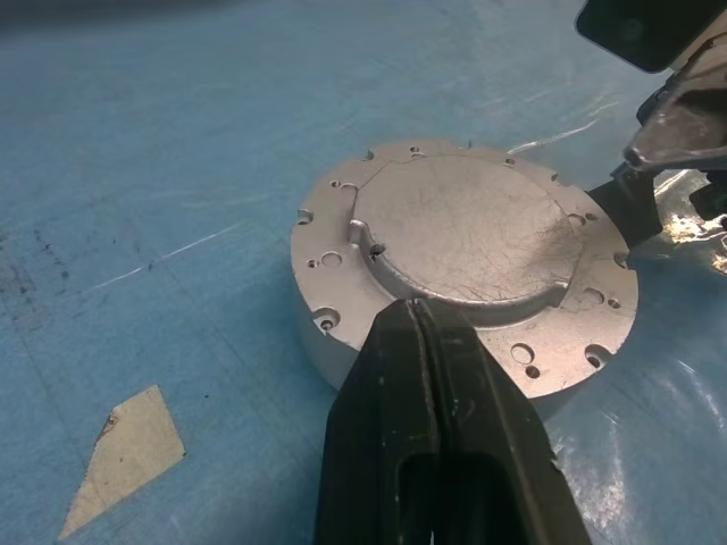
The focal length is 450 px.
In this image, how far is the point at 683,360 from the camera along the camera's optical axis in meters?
0.150

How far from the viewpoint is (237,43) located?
29.8 cm

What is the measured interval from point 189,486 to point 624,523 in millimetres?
113

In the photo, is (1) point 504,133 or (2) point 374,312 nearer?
(2) point 374,312

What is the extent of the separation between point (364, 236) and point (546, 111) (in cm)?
20.0

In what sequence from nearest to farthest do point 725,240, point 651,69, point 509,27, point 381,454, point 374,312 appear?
1. point 381,454
2. point 374,312
3. point 651,69
4. point 725,240
5. point 509,27

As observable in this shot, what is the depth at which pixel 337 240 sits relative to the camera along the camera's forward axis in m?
0.126

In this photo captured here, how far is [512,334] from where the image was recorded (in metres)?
0.110

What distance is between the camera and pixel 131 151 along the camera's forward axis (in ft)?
0.682

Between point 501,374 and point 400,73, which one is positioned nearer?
point 501,374

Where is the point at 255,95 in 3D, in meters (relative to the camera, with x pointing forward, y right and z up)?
(0.252, -0.064, 0.104)

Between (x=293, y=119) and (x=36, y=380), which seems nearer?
(x=36, y=380)

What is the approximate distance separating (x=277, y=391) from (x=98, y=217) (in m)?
0.110

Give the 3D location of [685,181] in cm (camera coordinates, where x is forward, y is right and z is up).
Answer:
(22.5, 16.4, 5.0)

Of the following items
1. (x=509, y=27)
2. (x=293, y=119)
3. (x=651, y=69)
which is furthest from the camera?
(x=509, y=27)

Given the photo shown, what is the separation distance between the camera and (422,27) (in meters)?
0.343

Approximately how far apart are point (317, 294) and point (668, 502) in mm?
110

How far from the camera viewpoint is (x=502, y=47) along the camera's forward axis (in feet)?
1.077

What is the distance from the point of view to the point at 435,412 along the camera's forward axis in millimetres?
64

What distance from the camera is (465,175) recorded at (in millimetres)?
141

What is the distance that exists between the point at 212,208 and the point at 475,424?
15.5 cm

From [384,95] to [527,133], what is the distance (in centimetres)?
8.5

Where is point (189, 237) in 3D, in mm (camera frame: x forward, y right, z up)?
(172, -69, 16)
